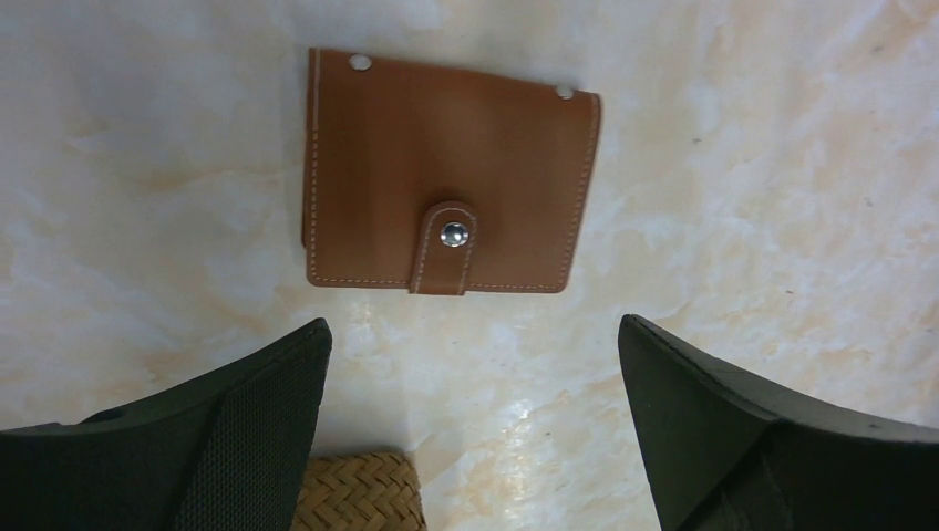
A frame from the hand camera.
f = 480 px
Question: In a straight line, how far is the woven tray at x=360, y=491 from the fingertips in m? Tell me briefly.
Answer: Approximately 0.101 meters.

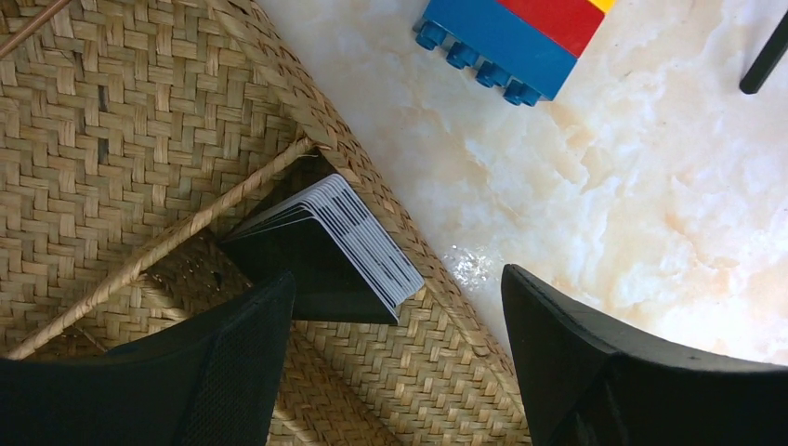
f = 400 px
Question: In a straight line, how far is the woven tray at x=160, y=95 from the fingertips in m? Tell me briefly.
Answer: Approximately 0.133 meters.

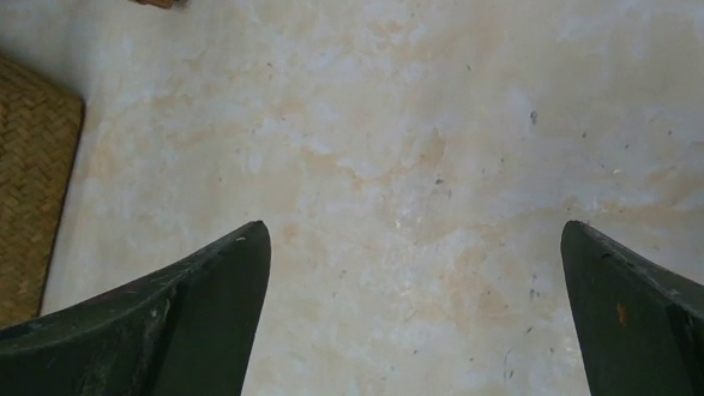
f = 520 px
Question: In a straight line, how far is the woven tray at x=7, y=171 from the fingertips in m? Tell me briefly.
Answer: Approximately 0.432 meters.

